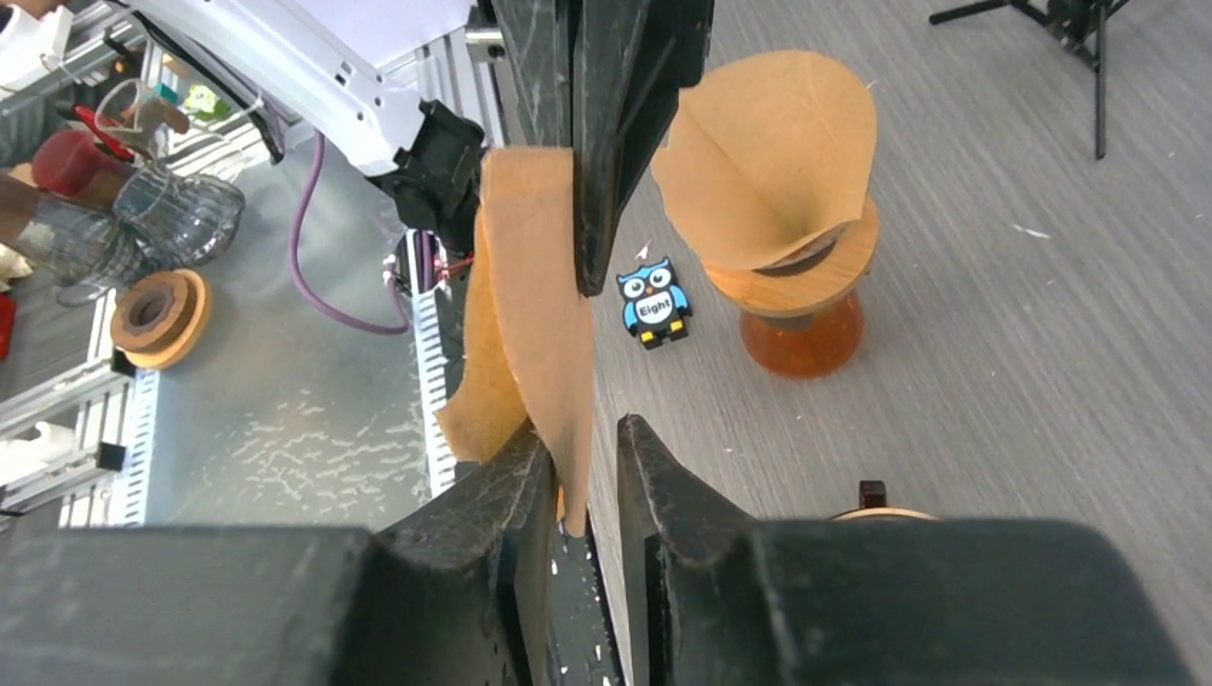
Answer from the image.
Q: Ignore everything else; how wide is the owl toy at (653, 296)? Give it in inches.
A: Approx. 2.1 inches
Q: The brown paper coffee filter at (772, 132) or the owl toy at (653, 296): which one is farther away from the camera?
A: The owl toy
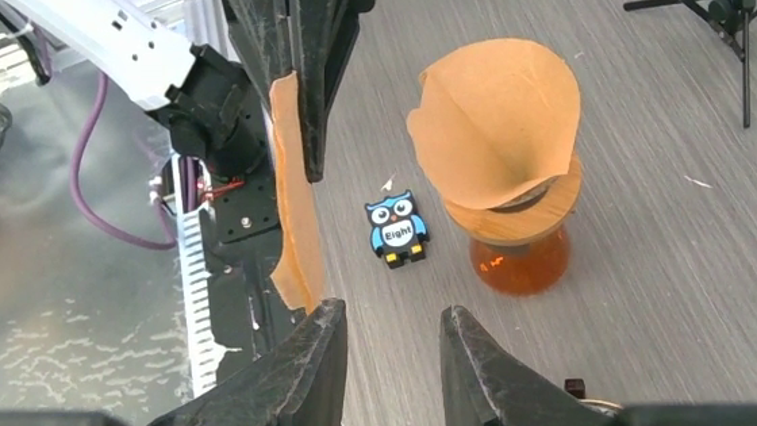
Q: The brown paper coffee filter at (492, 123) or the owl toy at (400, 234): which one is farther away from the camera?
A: The owl toy
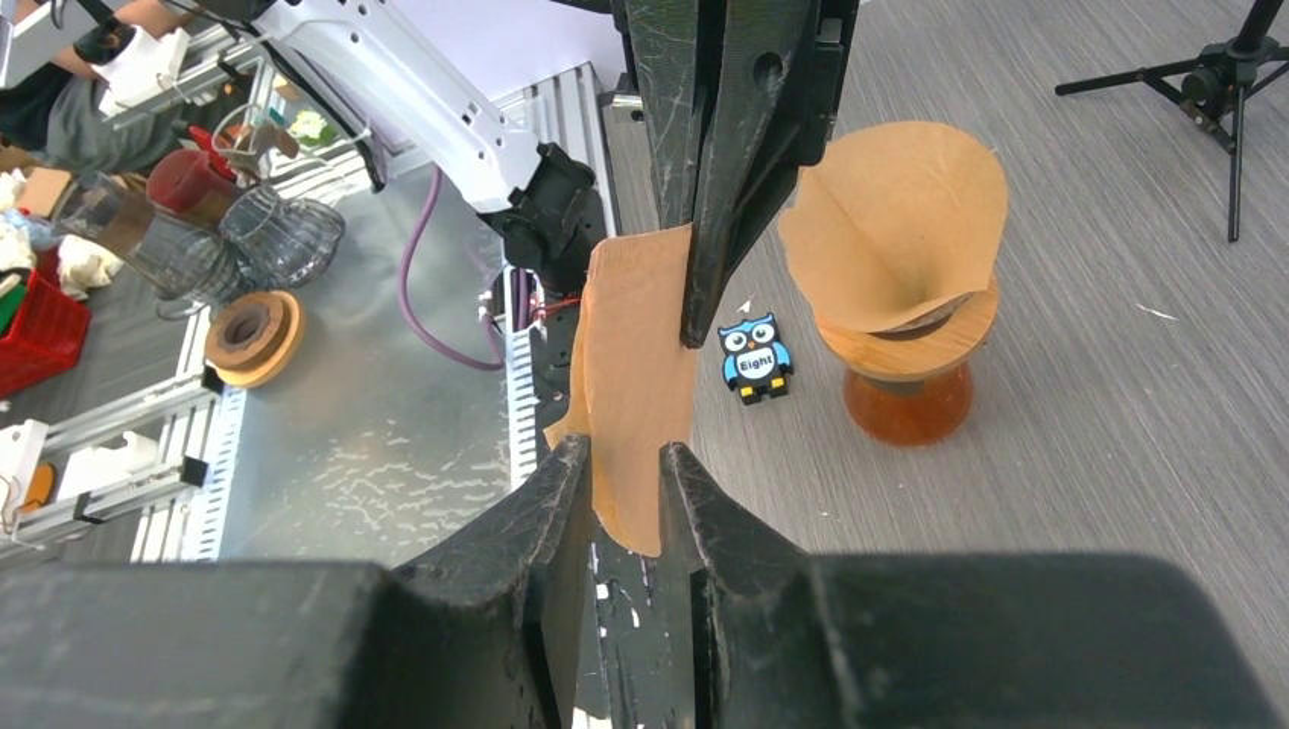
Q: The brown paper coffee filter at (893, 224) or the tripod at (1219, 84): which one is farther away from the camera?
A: The tripod
